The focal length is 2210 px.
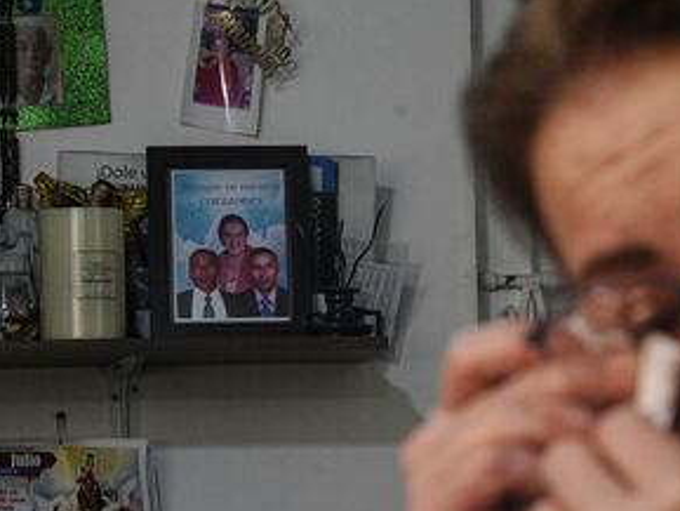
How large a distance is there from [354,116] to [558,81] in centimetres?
296

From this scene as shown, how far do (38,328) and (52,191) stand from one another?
23 cm

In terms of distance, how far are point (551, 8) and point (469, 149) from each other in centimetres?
12

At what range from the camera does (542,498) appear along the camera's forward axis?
77cm

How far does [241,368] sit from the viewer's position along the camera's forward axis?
3762 mm

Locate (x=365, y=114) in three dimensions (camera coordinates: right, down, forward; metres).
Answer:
(0.04, -0.24, 3.78)

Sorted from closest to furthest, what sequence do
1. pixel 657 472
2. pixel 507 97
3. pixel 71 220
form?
pixel 657 472
pixel 507 97
pixel 71 220

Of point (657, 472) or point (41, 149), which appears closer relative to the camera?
point (657, 472)

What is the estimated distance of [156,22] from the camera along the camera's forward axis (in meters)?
3.80

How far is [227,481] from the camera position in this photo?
3.73 m

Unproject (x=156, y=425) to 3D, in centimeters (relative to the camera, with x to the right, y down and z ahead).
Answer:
(-31, 29, 374)

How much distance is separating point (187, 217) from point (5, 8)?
49 cm

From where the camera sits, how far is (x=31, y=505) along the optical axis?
3.73m

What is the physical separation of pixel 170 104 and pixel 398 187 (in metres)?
0.41

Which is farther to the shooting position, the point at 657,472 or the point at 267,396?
the point at 267,396

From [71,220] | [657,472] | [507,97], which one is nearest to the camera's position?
[657,472]

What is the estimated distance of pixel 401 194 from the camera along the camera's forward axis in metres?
3.78

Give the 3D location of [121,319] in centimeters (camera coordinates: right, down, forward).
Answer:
(-35, 10, 361)

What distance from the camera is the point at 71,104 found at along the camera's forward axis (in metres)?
3.78

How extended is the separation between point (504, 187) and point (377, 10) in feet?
9.57

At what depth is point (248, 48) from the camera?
3.75 m

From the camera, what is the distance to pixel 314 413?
12.3ft

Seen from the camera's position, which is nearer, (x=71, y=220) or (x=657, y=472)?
(x=657, y=472)
